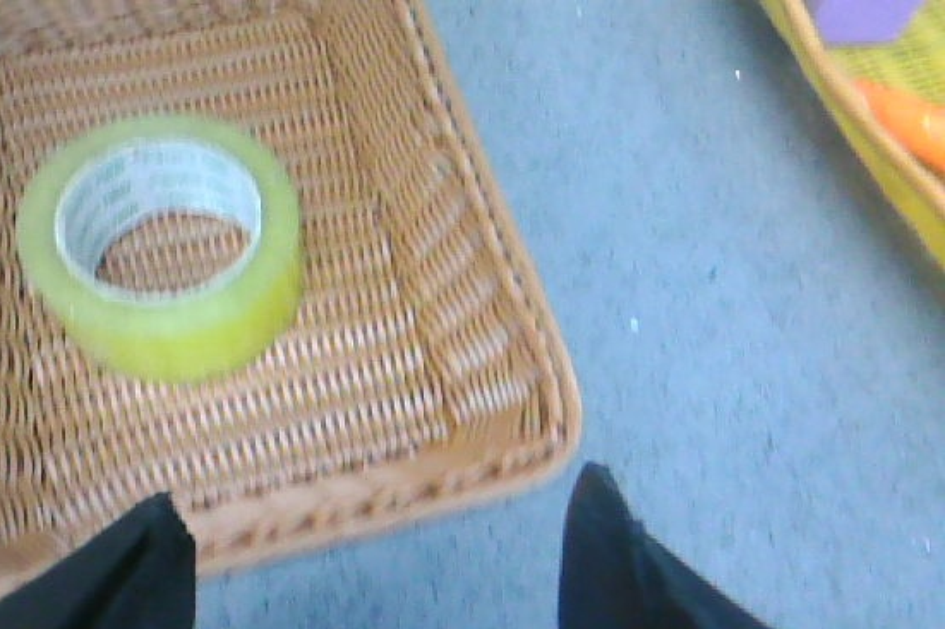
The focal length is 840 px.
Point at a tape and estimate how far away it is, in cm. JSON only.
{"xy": [127, 172], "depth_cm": 36.8}
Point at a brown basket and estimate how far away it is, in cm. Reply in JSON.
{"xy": [417, 395], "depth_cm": 37.1}
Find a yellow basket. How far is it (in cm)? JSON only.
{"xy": [913, 60], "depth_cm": 49.3}
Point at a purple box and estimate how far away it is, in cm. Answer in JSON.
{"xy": [863, 26], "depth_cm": 47.8}
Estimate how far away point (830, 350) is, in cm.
41.1
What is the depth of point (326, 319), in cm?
38.7
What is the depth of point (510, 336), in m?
0.342
